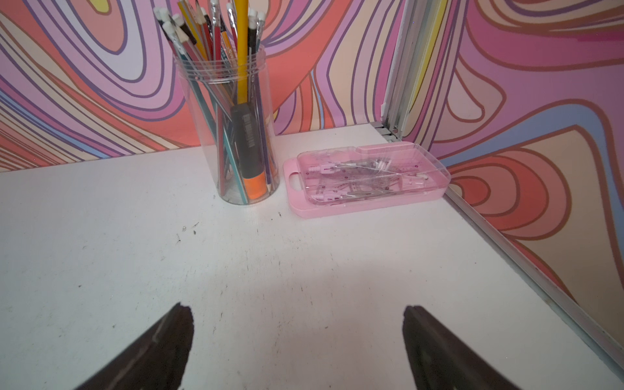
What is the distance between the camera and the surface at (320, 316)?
It's roughly 18.8 cm from the lens.
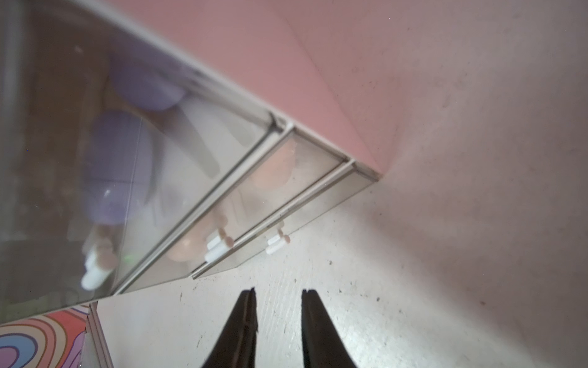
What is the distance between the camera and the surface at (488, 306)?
It's roughly 10.1 cm from the lens.
